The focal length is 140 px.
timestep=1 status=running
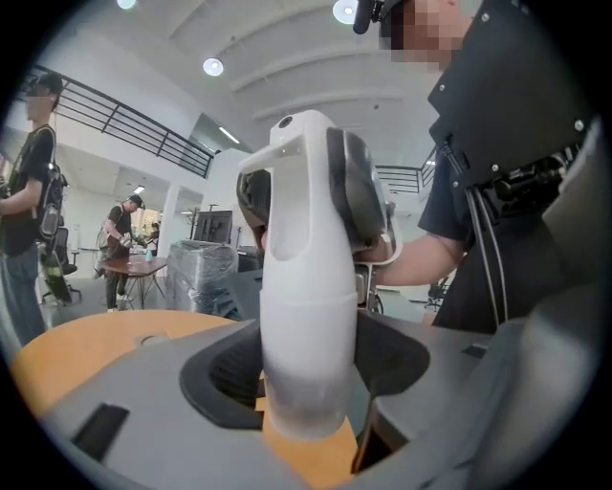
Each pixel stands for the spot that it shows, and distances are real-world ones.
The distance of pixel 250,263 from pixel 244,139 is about 6.9 m.
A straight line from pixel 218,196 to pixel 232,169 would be 1.0 m long.
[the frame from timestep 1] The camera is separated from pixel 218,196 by 4.2 m.
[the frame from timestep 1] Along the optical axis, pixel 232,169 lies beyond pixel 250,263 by 1.9 m.
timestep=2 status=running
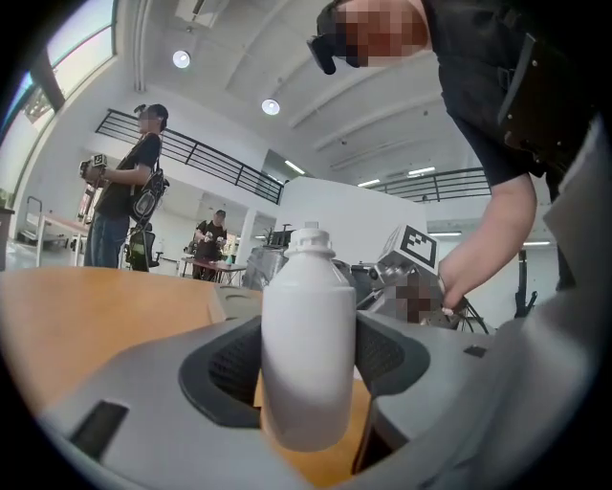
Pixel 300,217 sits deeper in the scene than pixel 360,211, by 1.6 m.
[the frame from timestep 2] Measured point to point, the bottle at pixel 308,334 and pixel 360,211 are 3.6 m apart.
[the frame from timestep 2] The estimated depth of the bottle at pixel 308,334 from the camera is 0.1 m.
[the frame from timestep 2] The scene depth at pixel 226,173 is 4.7 m.
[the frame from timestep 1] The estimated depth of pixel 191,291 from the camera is 1.2 m.
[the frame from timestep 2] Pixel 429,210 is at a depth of 3.7 m.
